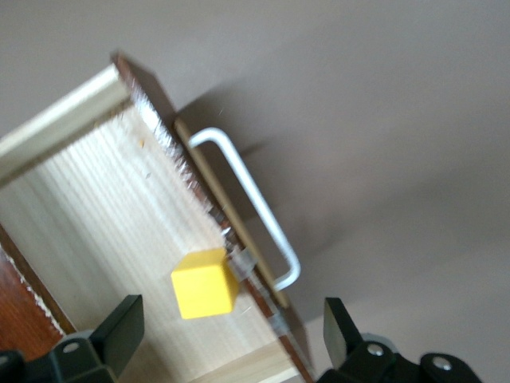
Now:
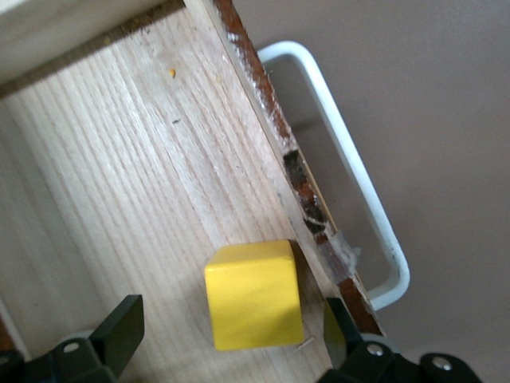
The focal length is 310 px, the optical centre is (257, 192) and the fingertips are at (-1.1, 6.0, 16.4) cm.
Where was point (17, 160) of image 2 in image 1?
[48, 207]
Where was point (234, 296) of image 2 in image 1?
[189, 289]
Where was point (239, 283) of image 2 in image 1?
[191, 281]
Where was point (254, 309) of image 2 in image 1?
[202, 296]
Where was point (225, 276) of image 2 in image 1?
[183, 277]
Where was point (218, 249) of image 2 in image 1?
[185, 255]
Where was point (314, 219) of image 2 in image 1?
[230, 243]
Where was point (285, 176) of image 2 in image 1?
[212, 219]
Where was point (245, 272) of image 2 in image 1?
[194, 274]
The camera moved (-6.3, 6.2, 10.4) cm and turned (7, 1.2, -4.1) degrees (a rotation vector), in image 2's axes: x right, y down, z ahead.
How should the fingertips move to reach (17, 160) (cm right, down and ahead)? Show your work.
In image 1: (48, 207)
Lens distortion: small
With the camera's turn undone = (48, 207) rotated by (-7, -1.2, 4.1) degrees = (34, 230)
Disparity in y = 230 - 160 = 70 px
Pixels from centre = 230 - 192 = 38 px
Depth = (focal length · move down - pixels from centre · move ahead) / disparity = (310 · 6.2 - 38 · 10.4) / 70 = (1922 - 395.2) / 70 = 1526.8 / 70 = 21.8 cm
Right of the camera ≈ -17.1 cm
Down from the camera ≈ -2.3 cm
Offset = (right, down, depth) - fingertips = (-17.1, -2.3, 21.8) - (-1.1, 6.0, 16.4) = (-16.0, -8.3, 5.4) cm
Is that point where the fingertips would close? no
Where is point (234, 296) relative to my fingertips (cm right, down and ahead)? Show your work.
In image 1: (189, 289)
Lens distortion: small
With the camera's turn undone = (189, 289) rotated by (-7, -1.2, 4.1) degrees = (170, 327)
Disparity in x = 170 - 234 = -64 px
Pixels from centre = 170 - 257 = -87 px
Depth = (focal length · move right - pixels from centre · move ahead) / disparity = (310 · (-6.3) - (-87) · 10.4) / (-64) = (-1953 - (-904.8)) / (-64) = -1048.2 / (-64) = 16.4 cm
Right of the camera = (x - centre x) · depth / focal length = (234 - 257) · 16.4 / 310 = -1.2 cm
Down from the camera = (y - centre y) · depth / focal length = (296 - 192) · 16.4 / 310 = 5.5 cm
Offset = (right, down, depth) - fingertips = (-1.2, 5.5, 16.4) - (-1.1, 6.0, 16.4) = (-0.1, -0.5, 0.0) cm
Is that point where the fingertips would close? yes
